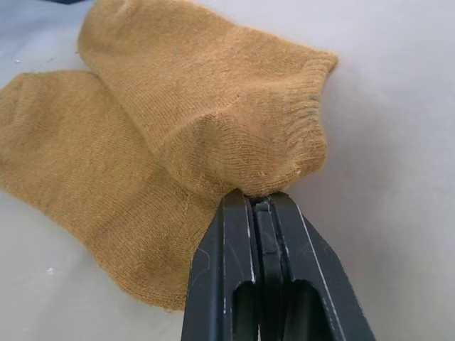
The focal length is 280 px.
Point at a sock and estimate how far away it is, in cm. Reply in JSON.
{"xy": [196, 109], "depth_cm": 11.0}
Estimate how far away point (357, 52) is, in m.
0.135
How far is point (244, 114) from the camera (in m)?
0.098
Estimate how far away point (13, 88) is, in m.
0.155
